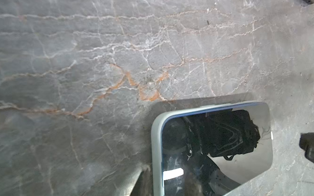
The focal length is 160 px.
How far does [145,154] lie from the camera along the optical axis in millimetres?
117

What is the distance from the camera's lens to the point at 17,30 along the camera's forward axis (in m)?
0.082

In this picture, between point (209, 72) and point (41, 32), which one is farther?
point (209, 72)

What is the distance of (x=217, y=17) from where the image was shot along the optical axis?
0.160 meters

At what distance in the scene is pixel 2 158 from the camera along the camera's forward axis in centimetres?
8.0

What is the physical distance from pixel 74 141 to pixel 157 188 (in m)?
0.061

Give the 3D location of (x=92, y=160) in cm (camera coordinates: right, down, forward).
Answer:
(-3.8, 3.5, 9.9)

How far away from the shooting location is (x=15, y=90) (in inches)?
3.23

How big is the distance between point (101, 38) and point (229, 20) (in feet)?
0.470

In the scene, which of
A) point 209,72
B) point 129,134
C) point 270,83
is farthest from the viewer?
point 270,83

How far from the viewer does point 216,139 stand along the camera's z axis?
0.438 feet

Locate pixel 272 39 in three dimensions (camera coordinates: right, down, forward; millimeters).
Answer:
(177, -84, 224)

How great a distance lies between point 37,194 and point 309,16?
51.2cm

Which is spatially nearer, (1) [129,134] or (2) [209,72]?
(1) [129,134]

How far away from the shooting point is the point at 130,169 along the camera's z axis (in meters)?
0.111

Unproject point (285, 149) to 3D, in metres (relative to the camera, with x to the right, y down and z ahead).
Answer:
(0.198, 0.074, 0.234)

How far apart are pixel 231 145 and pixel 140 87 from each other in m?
0.097

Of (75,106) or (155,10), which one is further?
(155,10)

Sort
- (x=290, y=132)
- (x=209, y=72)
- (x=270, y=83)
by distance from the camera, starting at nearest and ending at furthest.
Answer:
(x=209, y=72), (x=270, y=83), (x=290, y=132)

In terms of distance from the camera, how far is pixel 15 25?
0.082 m

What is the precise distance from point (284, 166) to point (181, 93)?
0.222 metres

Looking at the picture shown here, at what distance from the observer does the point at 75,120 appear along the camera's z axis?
9.5 centimetres
